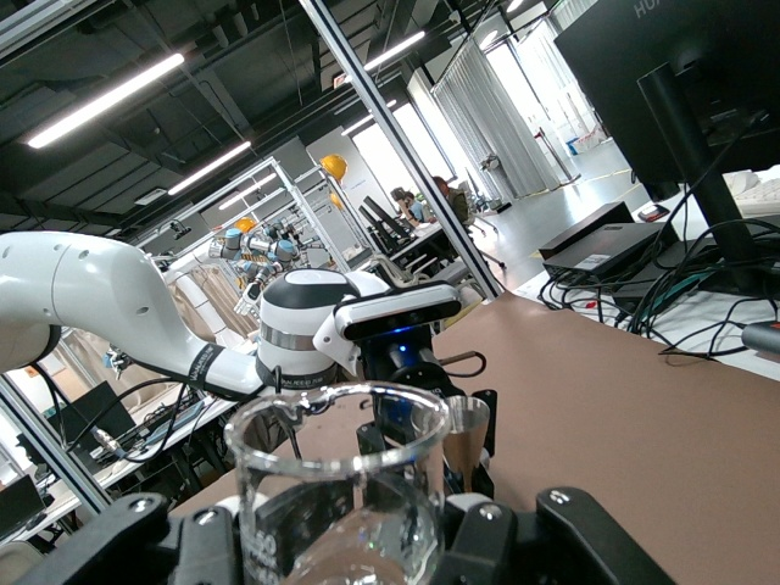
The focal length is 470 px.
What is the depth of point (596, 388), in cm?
64.6
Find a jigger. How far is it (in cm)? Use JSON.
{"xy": [469, 413], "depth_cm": 36.8}
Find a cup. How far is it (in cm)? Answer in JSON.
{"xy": [334, 514], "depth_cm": 9.8}
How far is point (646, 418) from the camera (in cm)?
53.7
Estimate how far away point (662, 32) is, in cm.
62.8
